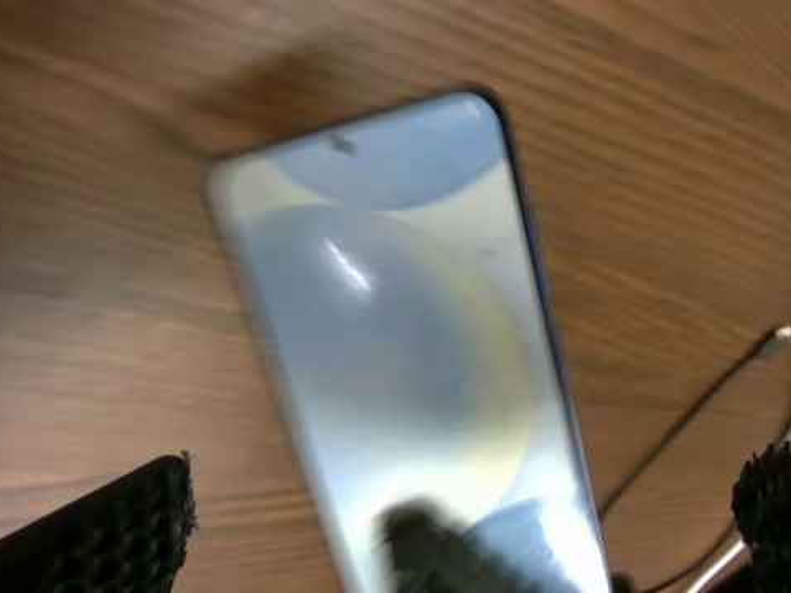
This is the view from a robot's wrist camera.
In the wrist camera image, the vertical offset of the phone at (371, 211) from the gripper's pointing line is 3.5 cm up.
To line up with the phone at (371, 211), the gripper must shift left.
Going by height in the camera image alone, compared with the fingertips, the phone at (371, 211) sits higher.
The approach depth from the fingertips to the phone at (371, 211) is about 5.2 cm.
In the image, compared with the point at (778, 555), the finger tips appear higher.
